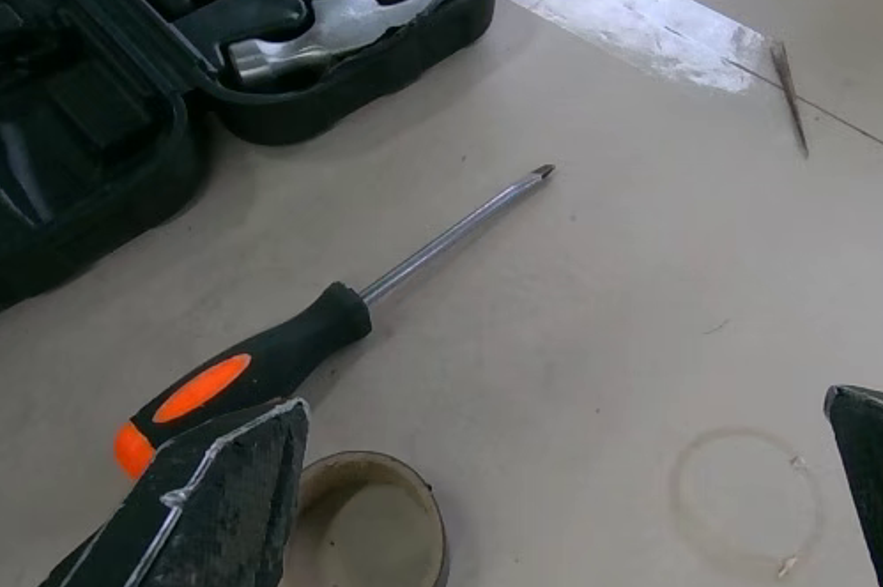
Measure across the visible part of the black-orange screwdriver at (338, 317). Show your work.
Actual size ~ 1.9 cm
Edge pixels: (323, 293), (353, 341)
Apparent size = sqrt((353 - 323)**2 + (341 - 293)**2) = 57 px
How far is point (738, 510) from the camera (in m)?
0.198
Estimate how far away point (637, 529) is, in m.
0.197
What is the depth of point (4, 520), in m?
0.196
